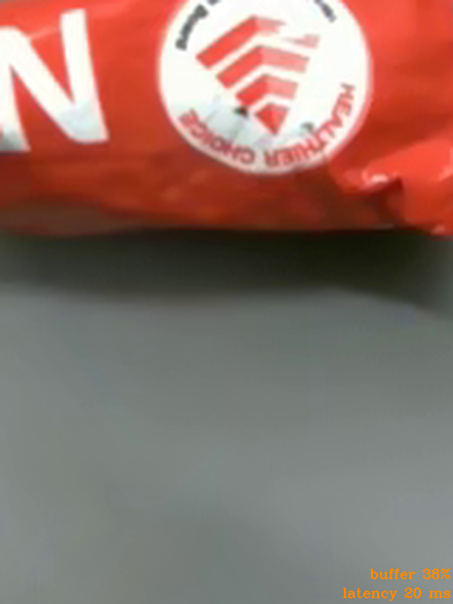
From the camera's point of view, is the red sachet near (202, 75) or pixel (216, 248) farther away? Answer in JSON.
{"answer": "pixel (216, 248)"}
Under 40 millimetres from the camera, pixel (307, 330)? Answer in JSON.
{"answer": false}
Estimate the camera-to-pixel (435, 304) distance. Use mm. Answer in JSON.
{"answer_mm": 80}
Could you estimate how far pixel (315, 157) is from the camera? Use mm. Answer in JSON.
{"answer_mm": 65}
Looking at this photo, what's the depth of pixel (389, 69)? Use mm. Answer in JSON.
{"answer_mm": 64}
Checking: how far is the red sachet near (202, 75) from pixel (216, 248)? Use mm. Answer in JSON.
{"answer_mm": 23}
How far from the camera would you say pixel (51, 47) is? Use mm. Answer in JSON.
{"answer_mm": 66}
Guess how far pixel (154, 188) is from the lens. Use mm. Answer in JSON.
{"answer_mm": 68}
